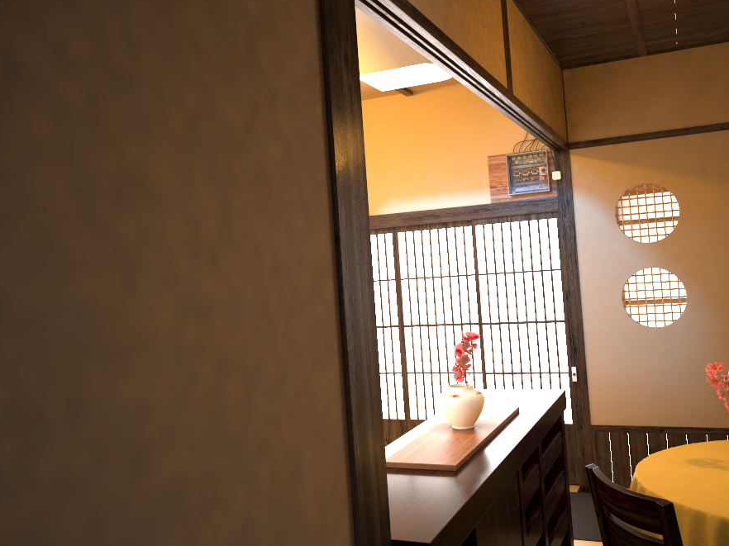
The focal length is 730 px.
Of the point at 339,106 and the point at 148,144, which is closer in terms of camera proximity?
the point at 148,144

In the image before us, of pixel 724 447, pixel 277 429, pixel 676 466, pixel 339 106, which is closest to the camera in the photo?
pixel 277 429

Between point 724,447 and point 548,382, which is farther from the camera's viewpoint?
point 548,382

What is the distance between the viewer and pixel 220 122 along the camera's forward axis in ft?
4.32

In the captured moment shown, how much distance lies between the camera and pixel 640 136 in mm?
5131

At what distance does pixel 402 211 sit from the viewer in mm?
5877

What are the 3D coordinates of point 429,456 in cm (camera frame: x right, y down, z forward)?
(23, 64, 260)

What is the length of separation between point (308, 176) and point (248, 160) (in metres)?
0.24

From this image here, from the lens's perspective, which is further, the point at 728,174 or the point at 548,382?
the point at 548,382

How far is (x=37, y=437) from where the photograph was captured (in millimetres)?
917

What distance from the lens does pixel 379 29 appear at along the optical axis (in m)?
3.81

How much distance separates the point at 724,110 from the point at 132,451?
194 inches

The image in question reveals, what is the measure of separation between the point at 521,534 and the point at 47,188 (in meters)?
2.37

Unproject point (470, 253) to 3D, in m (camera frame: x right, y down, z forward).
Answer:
(1.12, -0.21, 7.72)

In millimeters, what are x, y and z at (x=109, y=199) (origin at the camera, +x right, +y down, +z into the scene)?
(-368, -106, 1051)

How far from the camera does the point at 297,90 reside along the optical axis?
160 cm

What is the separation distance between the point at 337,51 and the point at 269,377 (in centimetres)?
82

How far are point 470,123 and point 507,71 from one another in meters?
2.07

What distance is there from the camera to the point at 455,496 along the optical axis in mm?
2199

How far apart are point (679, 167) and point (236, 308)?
4.50 m

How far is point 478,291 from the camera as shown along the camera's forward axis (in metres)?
5.66

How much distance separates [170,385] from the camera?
115cm

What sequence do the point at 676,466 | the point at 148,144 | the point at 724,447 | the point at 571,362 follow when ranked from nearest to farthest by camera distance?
the point at 148,144 < the point at 676,466 < the point at 724,447 < the point at 571,362
